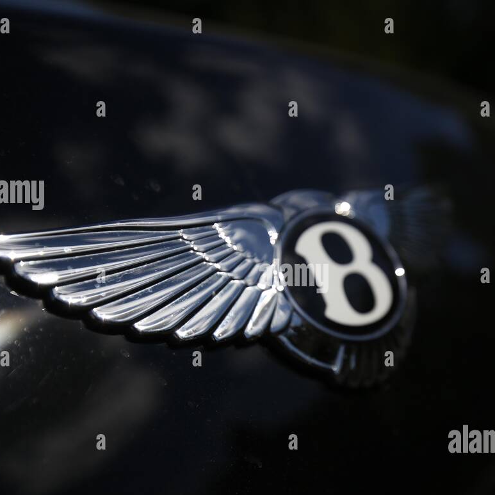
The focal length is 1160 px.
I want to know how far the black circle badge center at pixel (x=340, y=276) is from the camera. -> 0.315 m, roughly.
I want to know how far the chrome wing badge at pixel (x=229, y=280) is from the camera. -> 0.295 m, roughly.
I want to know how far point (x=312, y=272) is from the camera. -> 0.312 m, roughly.
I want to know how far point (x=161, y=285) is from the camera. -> 0.287 m, roughly.
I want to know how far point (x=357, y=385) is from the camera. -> 0.311 m, roughly.
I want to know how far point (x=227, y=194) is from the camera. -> 0.317 m, roughly.
